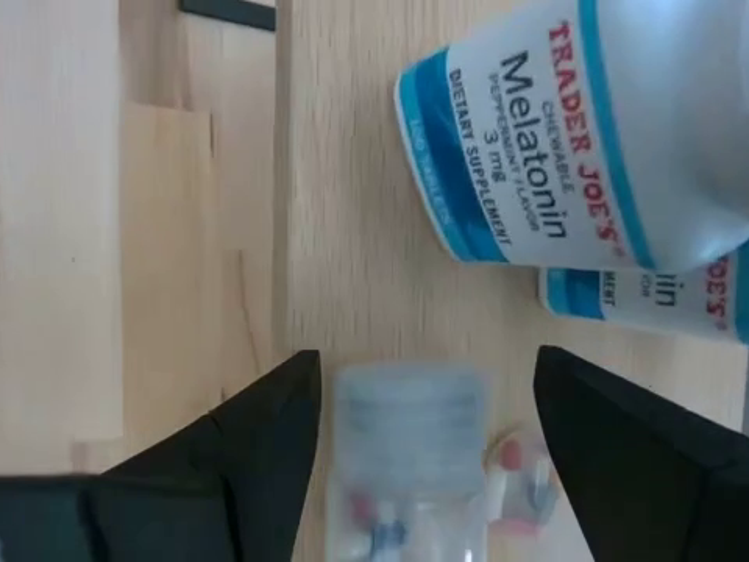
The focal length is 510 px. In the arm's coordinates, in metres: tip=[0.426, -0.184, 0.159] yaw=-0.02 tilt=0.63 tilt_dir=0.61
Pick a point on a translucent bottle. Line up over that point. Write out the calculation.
Translucent bottle: pixel (406, 437)
Where the gripper would land: (394, 361)
Error right in the image ≈ 0.002 m
Error up in the image ≈ -0.018 m
Image right, in the arm's axes = (cos(yaw), sin(yaw)) = (cos(-0.02), sin(-0.02)) = (1.000, -0.020)
Image up, in the arm's axes = (-sin(yaw), cos(yaw)) = (0.020, 1.000)
Move = error right × image right + error up × image up = 0.002 × (1.000, -0.020) + (-0.018) × (0.020, 1.000) = (0.002, -0.018) m
Target = tip + move = (0.426, -0.184) + (0.002, -0.018) = (0.428, -0.202) m
Length of the move = √(0.002² + (-0.018)²) = 0.018 m
Already lined up (within 0.02 m)? 0.018 < 0.02, so yes
